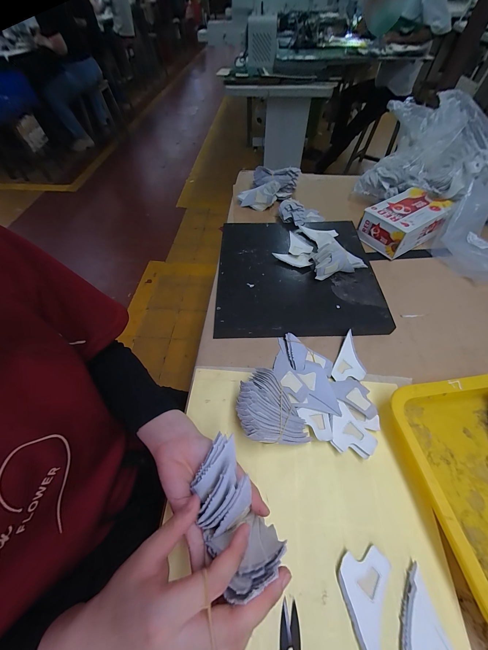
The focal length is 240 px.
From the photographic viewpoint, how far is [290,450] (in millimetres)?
315

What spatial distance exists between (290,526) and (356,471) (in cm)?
10.4

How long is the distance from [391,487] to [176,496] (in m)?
0.256

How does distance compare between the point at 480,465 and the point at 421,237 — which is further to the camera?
the point at 421,237

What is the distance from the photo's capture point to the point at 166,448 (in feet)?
0.856

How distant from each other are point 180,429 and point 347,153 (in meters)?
2.146

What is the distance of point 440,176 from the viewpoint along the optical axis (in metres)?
0.517

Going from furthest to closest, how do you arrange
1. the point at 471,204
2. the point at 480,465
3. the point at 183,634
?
the point at 471,204 > the point at 480,465 > the point at 183,634

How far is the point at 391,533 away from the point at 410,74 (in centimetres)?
219.7

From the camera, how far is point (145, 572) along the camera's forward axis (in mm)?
183

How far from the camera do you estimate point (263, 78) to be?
1106mm

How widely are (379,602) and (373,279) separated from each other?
438 mm

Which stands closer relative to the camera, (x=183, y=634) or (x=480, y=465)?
(x=183, y=634)

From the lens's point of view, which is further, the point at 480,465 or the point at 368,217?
the point at 368,217

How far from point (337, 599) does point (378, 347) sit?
31.8cm

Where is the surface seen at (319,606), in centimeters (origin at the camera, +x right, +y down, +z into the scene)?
(7.6, 28.2, 23.7)

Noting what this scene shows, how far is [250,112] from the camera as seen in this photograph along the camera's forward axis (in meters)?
1.630

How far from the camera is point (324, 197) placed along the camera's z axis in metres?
0.732

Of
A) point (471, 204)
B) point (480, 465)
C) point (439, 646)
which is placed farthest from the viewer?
point (471, 204)

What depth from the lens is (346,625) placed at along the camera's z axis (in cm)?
22.9

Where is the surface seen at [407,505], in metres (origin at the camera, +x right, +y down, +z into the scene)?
(0.194, 0.215, 0.280)

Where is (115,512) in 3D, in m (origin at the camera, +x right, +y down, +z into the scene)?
(-0.188, 0.276, 0.346)

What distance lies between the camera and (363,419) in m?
0.333
